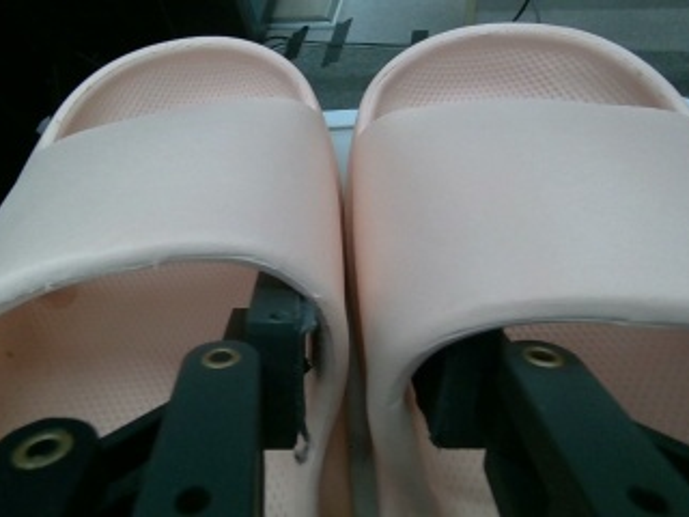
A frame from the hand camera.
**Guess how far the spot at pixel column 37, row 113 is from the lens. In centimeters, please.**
About 110.0 centimeters.

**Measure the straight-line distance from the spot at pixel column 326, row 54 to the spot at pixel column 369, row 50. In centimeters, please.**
Somewhere around 15.1 centimeters.

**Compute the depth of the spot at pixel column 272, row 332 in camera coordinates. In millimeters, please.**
Maybe 77 millimeters.

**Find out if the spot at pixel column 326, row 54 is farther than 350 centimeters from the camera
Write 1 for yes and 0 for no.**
0

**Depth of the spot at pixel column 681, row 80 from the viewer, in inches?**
Somewhere near 55.2 inches.

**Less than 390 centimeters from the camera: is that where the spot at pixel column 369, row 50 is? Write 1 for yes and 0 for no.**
1

